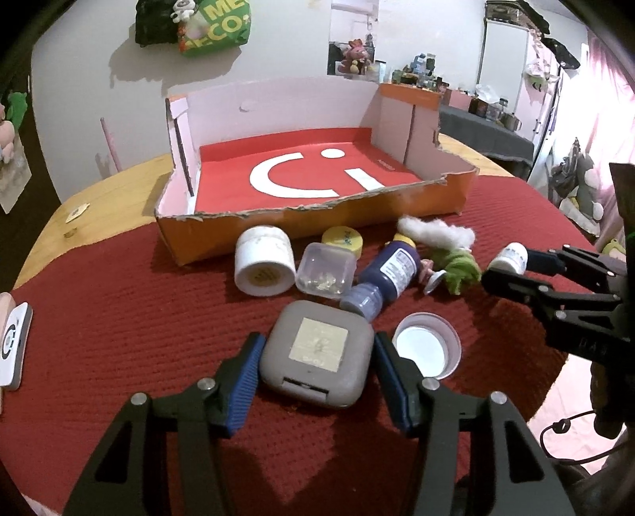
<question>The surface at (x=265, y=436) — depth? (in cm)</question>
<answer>About 9.3 cm</answer>
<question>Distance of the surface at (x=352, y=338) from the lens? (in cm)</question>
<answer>About 10.6 cm</answer>
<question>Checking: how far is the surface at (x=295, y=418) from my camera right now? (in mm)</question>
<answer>About 100 mm</answer>
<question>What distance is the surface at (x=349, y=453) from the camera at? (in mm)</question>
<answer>About 89 mm</answer>
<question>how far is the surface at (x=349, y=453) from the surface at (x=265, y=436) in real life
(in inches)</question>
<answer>About 1.6 in</answer>
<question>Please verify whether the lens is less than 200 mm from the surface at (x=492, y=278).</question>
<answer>Yes</answer>
